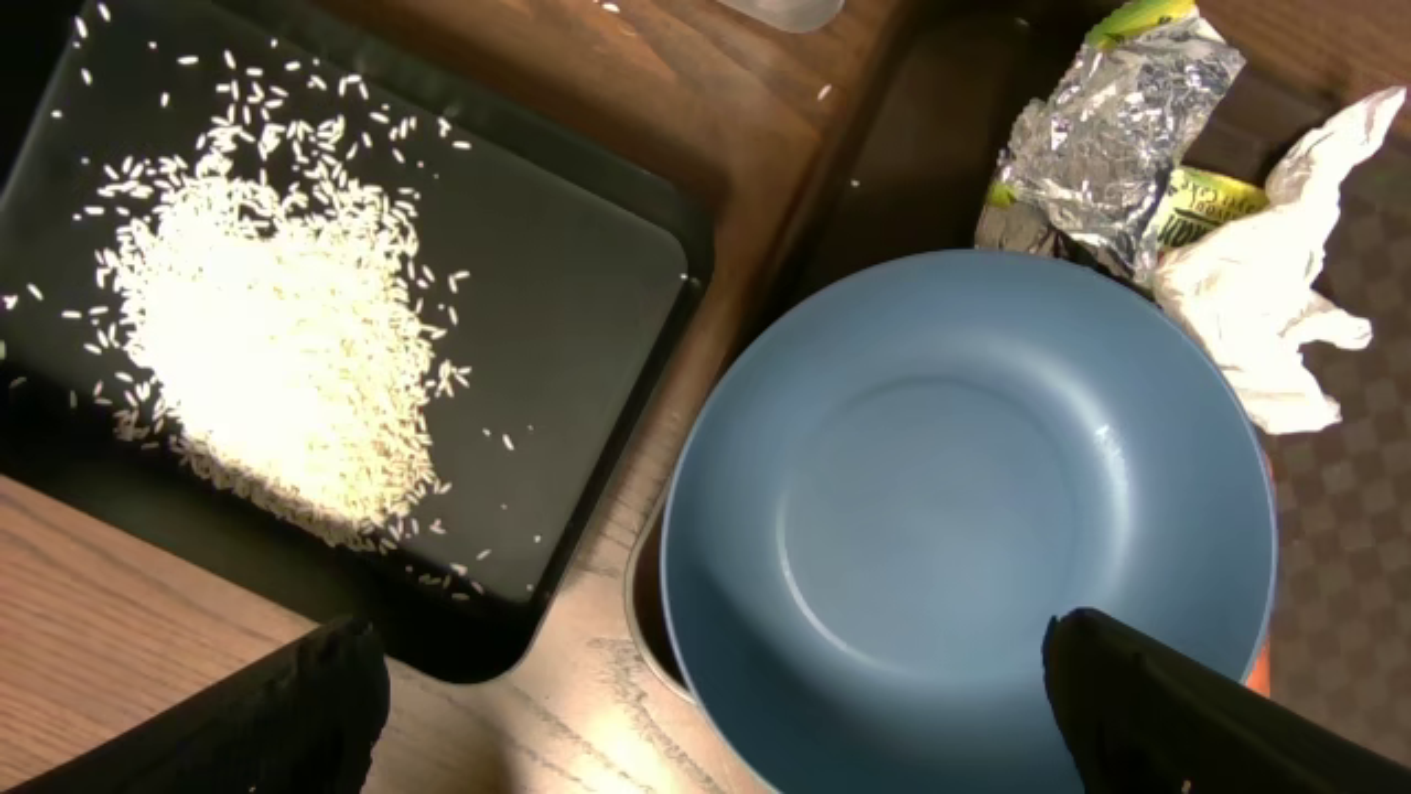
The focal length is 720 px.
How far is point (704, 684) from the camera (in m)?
0.239
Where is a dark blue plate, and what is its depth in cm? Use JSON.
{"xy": [973, 466], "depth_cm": 27.7}
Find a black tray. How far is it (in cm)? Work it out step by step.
Location: (576, 234)
Edge pixels: (163, 548), (398, 54)
Span in the image = sqrt((398 - 163)^2 + (548 - 54)^2) = 547 px
Real span ≈ 19.8 cm
Depth = focal length * real span / span in the image = 720 * 19.8 / 547 = 26.1 cm
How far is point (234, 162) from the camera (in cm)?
26.8
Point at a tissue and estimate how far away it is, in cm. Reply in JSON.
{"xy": [1231, 283], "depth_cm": 24.4}
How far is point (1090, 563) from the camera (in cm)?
27.7
